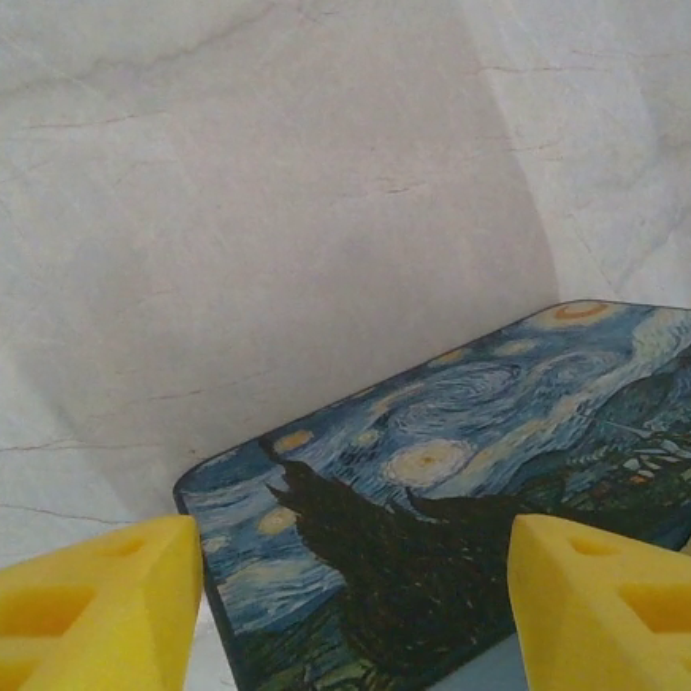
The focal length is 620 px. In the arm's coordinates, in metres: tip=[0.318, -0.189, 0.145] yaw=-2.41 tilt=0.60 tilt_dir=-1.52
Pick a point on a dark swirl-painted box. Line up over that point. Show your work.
Dark swirl-painted box: at (354, 523)
Going straight down, the gripper lands at: (204, 418)
Error right in the image: about 0.017 m
Error up in the image: about -0.011 m
Image right, in the arm's axes = (cos(yaw), sin(yaw)) = (cos(-2.41), sin(-2.41)) = (-0.744, -0.668)
Image up, in the arm's axes = (-sin(yaw), cos(yaw)) = (0.668, -0.744)
Move = error right * image right + error up * image up = 0.017 * (-0.744, -0.668) + (-0.011) * (0.668, -0.744) = (-0.020, -0.003) m
New position = tip + move = (0.318, -0.189) + (-0.020, -0.003) = (0.298, -0.192) m
Distance to move = sqrt((-0.020)^2 + (-0.003)^2) = 0.02022 m
Lined up to begin with (within 0.02 m)? 0.02022 >= 0.02, so no
